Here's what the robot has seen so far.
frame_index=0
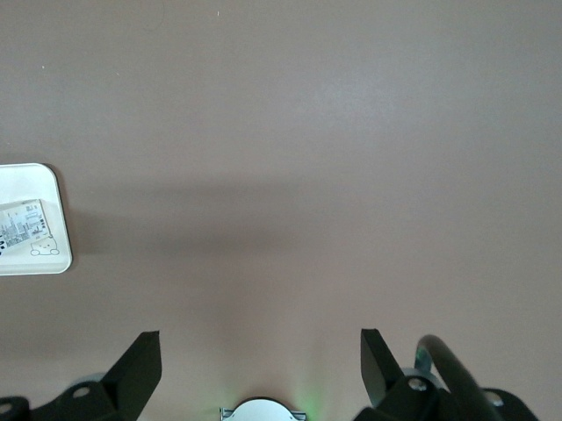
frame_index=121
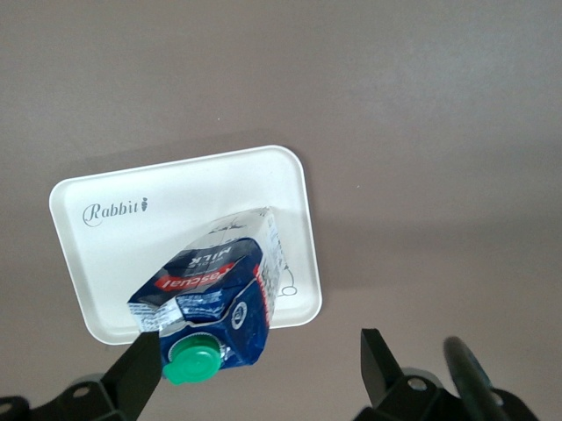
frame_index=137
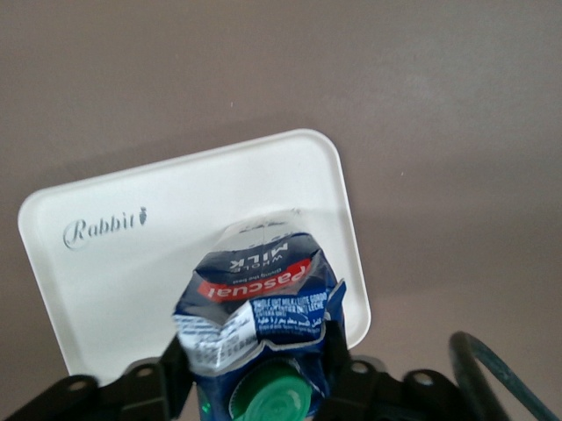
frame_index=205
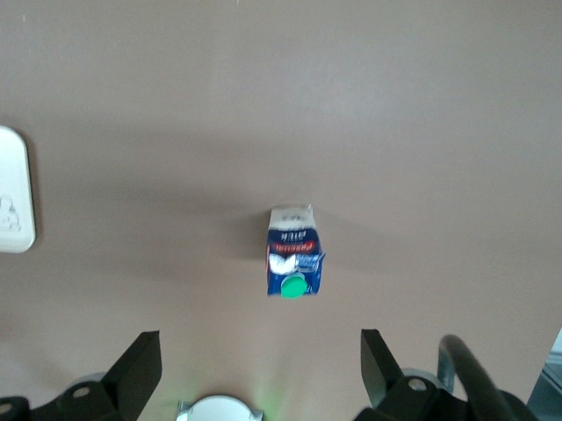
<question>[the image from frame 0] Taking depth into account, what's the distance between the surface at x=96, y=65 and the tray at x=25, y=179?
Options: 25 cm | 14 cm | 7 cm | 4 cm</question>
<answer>25 cm</answer>
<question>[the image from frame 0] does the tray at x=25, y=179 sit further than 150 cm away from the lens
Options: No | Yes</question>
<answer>No</answer>
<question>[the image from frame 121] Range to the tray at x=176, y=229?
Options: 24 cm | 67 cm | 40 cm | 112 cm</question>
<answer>40 cm</answer>
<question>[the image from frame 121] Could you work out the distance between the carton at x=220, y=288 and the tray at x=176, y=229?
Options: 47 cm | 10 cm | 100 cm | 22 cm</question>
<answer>22 cm</answer>
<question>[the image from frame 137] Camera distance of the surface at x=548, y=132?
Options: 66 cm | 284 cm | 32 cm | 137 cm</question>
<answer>32 cm</answer>
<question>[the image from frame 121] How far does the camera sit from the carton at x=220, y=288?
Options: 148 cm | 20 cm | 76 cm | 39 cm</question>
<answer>20 cm</answer>
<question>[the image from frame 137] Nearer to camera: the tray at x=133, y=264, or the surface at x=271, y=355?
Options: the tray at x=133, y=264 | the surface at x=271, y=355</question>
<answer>the surface at x=271, y=355</answer>
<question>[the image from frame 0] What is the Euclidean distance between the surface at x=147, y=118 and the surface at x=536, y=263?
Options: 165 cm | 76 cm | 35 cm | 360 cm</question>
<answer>76 cm</answer>
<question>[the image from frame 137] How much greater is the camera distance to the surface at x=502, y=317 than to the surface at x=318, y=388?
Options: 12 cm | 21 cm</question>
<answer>21 cm</answer>
